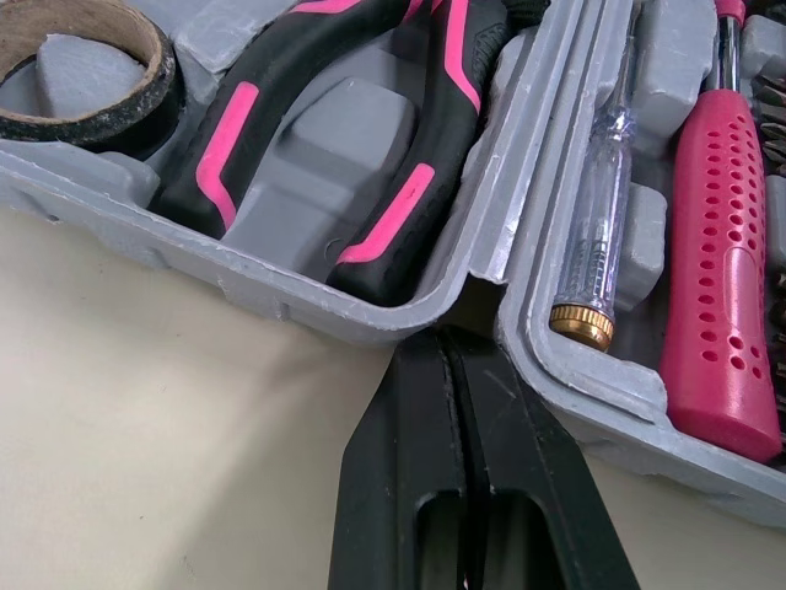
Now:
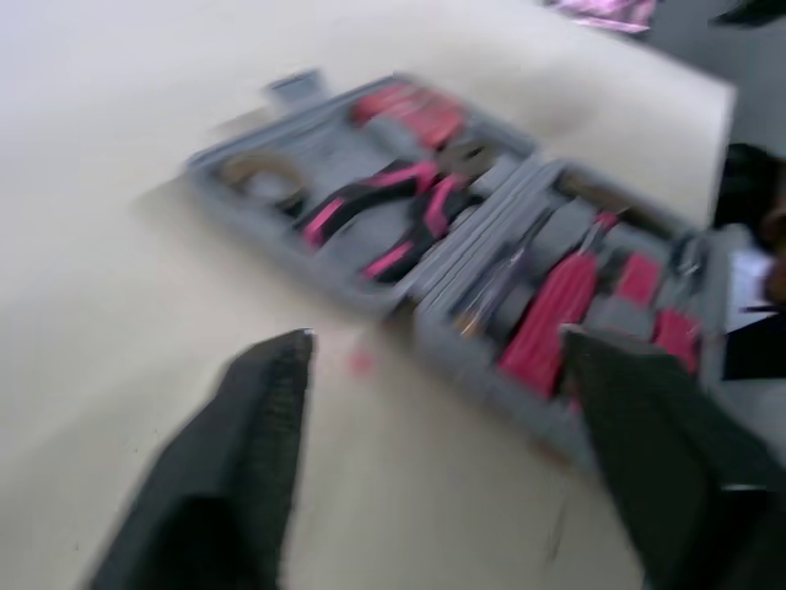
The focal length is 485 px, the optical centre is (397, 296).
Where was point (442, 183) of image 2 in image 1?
out of view
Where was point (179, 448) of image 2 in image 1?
on the gripper
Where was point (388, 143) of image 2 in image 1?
out of view
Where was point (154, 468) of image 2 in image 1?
on the gripper
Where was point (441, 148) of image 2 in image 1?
out of view
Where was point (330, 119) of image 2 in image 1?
out of view
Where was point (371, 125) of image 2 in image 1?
out of view
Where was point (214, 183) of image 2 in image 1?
out of view
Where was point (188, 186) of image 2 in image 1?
out of view
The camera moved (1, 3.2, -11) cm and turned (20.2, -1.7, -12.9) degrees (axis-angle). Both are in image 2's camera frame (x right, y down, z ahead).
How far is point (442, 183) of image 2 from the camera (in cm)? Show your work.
Match in image 1: out of view, so can't triangulate
Estimated depth ~ 24.9 cm
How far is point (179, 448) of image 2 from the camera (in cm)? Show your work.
Match in image 1: it moves with the camera, so can't triangulate
Estimated depth ~ 6.3 cm
